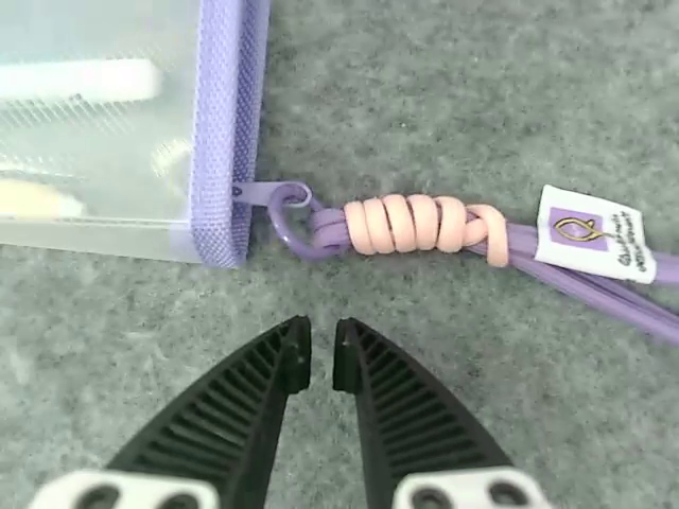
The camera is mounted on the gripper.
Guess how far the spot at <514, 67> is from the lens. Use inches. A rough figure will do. 6 inches
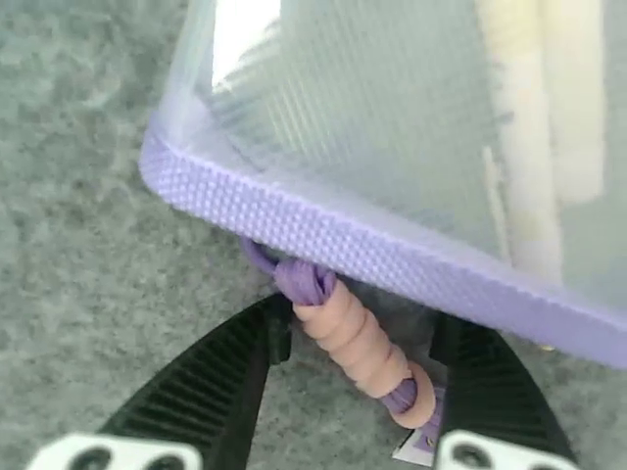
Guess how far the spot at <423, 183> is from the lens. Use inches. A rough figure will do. 4 inches
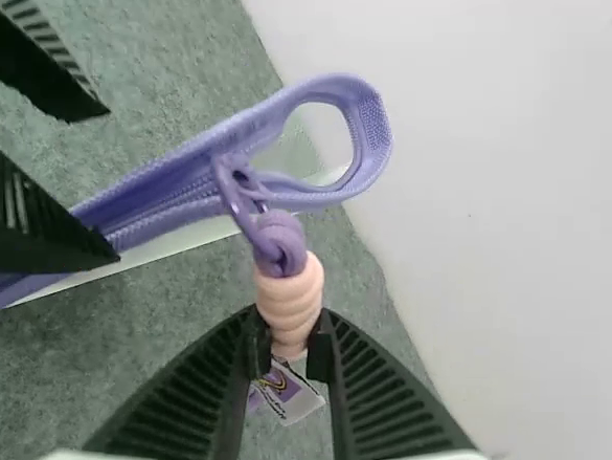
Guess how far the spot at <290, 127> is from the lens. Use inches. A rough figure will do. 20 inches
